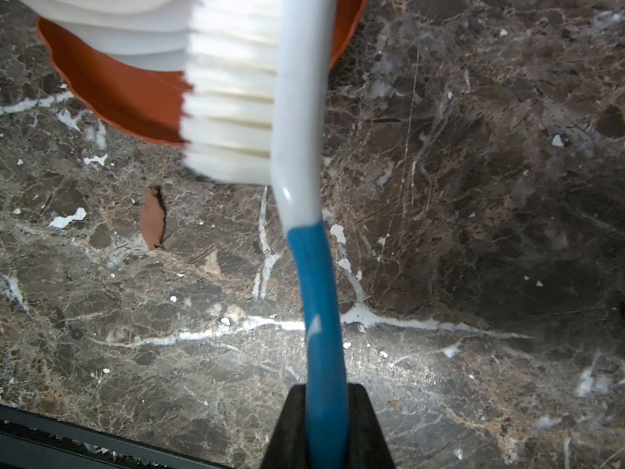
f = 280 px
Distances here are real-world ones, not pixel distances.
Let me check the distance from the spot at pixel (x=135, y=326) to the spot at pixel (x=449, y=21).
10.8 in

distance from camera to the spot at pixel (x=180, y=412)?
7.6 in

Estimate the real-world distance between the spot at pixel (x=505, y=113) and the spot at pixel (x=221, y=232).
7.4 in

